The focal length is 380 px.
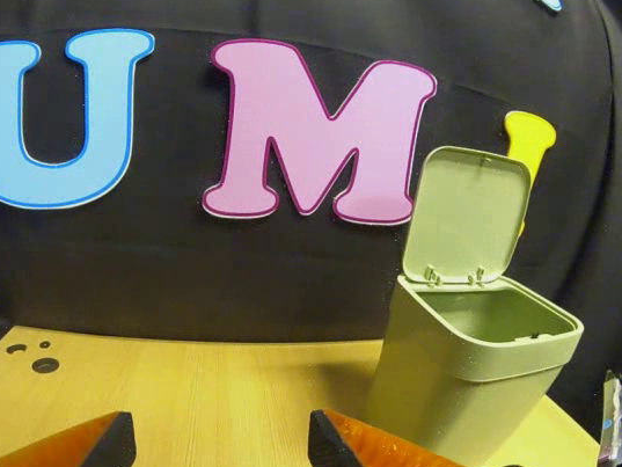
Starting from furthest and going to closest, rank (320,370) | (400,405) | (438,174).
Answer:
(320,370), (438,174), (400,405)

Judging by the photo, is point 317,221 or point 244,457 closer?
point 244,457

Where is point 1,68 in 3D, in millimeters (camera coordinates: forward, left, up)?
(348, 424, 292)

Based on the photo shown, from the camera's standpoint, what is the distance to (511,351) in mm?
293

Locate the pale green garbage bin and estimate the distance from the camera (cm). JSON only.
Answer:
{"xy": [469, 370], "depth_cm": 29.6}

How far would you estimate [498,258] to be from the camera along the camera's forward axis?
524 mm

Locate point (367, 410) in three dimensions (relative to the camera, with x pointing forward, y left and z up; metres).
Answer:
(0.494, -0.100, -0.294)

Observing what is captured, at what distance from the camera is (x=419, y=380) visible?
0.36 meters

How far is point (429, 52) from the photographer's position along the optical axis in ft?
1.81

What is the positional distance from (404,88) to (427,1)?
0.22 m

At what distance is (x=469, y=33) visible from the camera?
1.888 ft

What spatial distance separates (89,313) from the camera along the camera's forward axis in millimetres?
552

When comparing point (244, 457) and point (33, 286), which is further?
point (33, 286)

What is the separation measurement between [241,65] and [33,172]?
1.156ft

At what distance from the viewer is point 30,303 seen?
0.51 metres

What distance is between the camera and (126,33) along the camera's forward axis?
402 mm

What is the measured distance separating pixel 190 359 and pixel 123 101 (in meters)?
0.51

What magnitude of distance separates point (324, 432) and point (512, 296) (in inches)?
18.66

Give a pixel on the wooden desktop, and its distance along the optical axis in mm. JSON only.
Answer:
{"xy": [214, 428], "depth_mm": 452}
